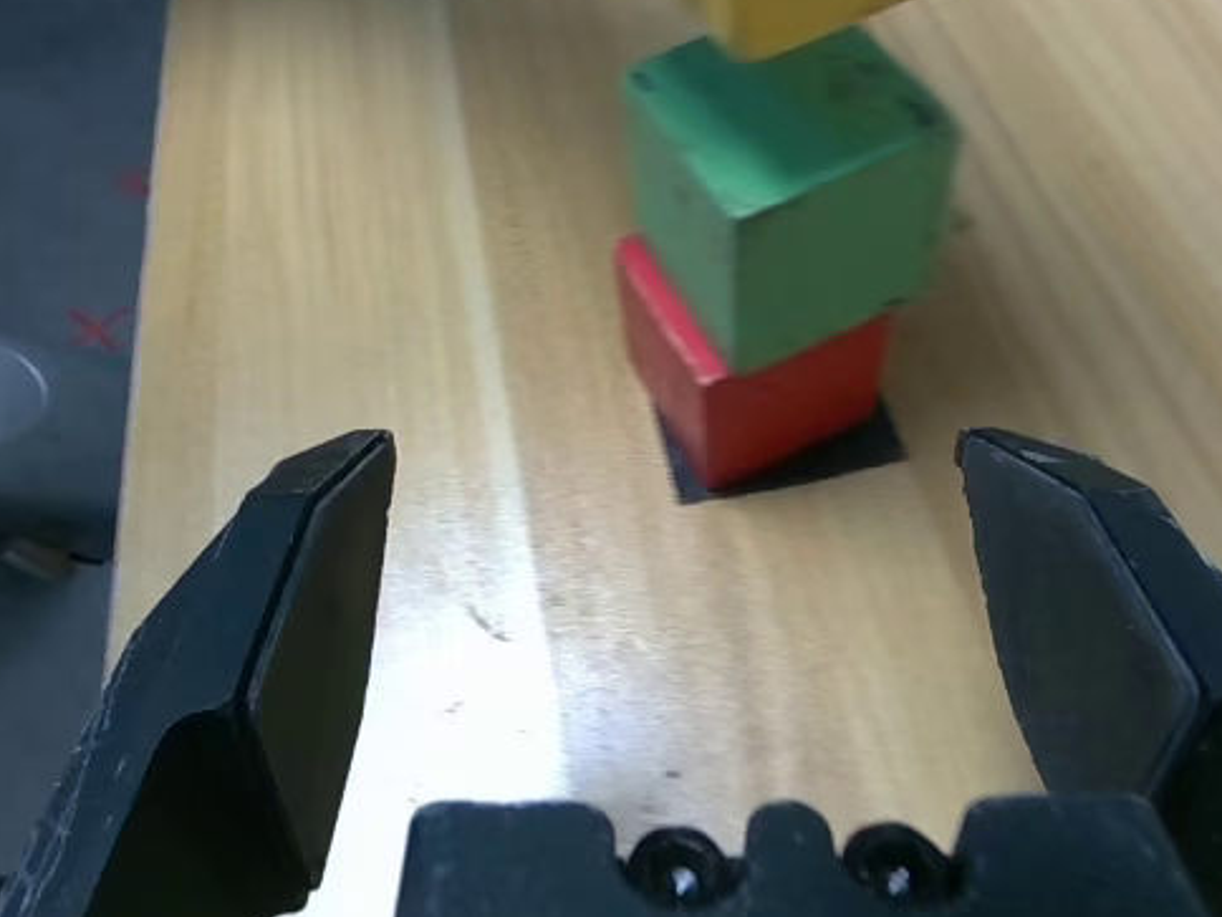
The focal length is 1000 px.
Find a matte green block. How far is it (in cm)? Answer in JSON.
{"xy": [796, 180], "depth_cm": 14.9}
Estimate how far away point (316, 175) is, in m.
0.273
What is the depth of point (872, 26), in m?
0.285
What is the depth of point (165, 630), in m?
0.086
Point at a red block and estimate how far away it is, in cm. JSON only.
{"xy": [753, 382], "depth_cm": 18.2}
